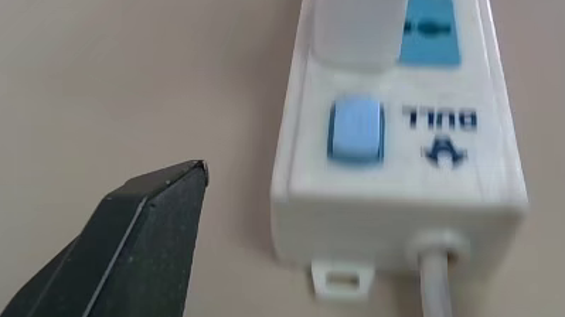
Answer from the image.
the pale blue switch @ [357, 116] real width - 1.3 cm
